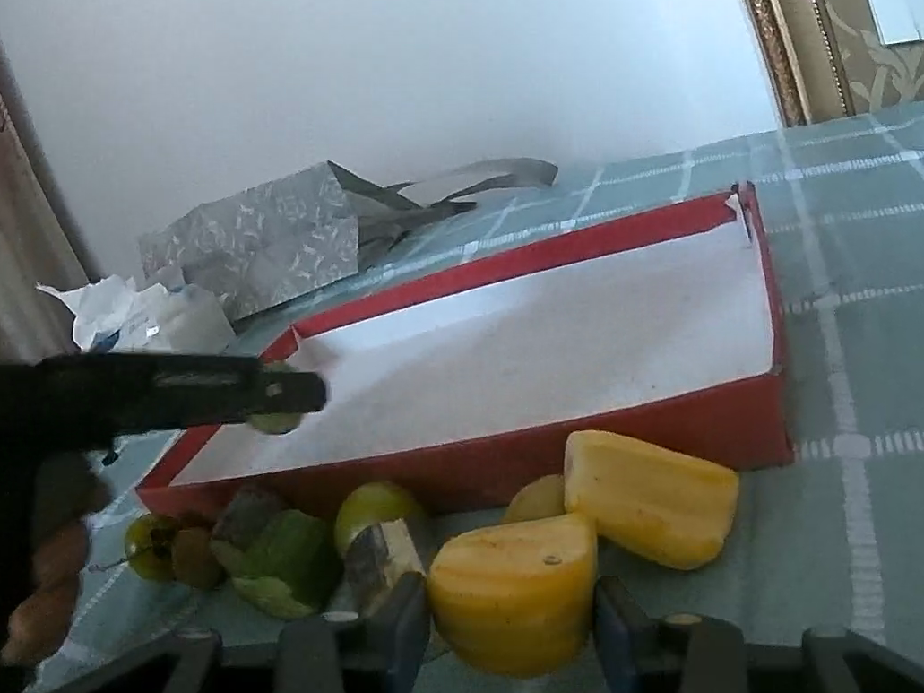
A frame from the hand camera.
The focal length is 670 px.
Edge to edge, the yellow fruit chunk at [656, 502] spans 29 mm.
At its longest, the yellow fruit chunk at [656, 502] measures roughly 48 mm.
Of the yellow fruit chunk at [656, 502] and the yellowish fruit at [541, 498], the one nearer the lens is the yellow fruit chunk.
